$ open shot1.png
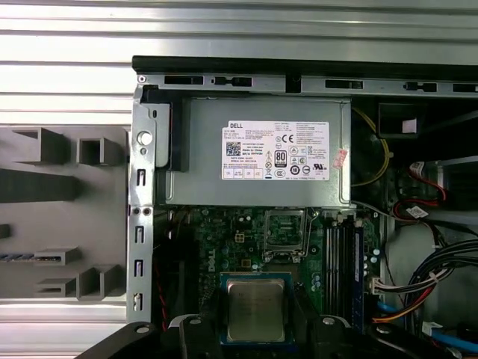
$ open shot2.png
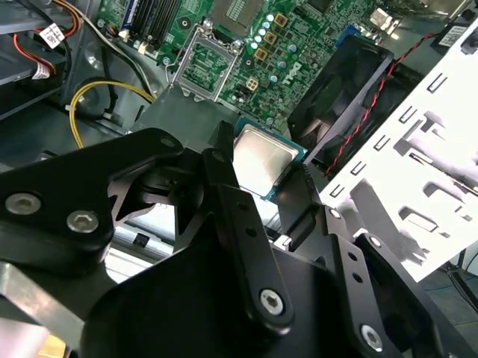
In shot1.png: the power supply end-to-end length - 116 millimetres
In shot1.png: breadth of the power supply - 78 millimetres
